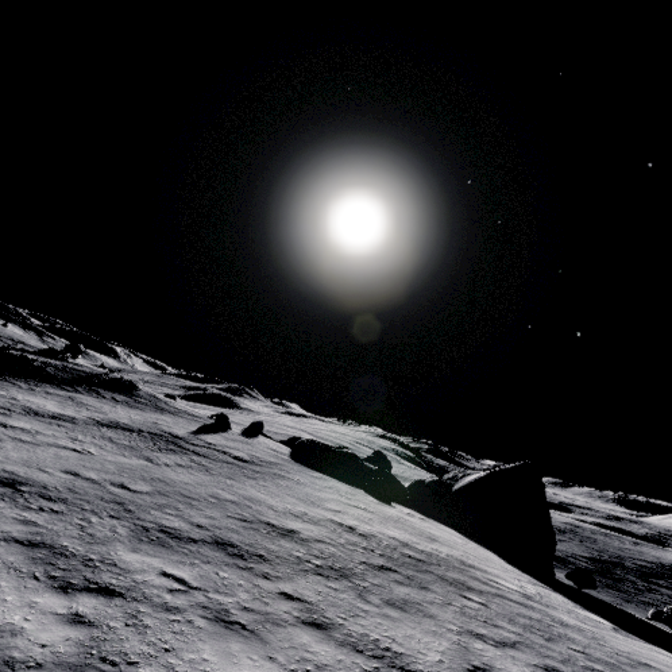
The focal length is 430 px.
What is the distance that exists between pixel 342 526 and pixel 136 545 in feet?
28.1

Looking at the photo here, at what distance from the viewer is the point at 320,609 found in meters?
8.90

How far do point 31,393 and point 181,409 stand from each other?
45.4ft

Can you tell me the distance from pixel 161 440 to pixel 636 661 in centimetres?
2299

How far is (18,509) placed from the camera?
10255mm

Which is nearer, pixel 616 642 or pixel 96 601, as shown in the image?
pixel 96 601

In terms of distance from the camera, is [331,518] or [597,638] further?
[331,518]

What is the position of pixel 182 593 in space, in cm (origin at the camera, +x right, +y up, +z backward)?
(-287, -495, -819)

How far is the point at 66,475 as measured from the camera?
1396cm

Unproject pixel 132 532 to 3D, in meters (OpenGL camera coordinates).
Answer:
(-4.88, -4.85, -10.63)

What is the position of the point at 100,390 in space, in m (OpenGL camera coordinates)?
(-19.85, -4.98, -38.19)

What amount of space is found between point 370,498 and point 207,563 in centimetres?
1680

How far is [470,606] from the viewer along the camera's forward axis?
11.3 metres

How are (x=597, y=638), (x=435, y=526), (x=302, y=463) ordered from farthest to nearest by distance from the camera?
(x=302, y=463) > (x=435, y=526) > (x=597, y=638)

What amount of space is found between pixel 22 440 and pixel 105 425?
8.21m

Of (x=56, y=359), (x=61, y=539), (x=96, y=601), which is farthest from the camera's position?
(x=56, y=359)

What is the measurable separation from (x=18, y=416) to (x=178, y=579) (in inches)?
688

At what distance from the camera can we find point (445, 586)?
41.3 ft

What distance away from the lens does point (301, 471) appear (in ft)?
88.8

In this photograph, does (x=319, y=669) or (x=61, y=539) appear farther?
(x=61, y=539)

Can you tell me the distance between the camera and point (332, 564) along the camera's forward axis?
11.8 meters

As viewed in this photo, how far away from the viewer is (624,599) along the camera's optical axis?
38364 millimetres

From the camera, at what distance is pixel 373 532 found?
1691 cm
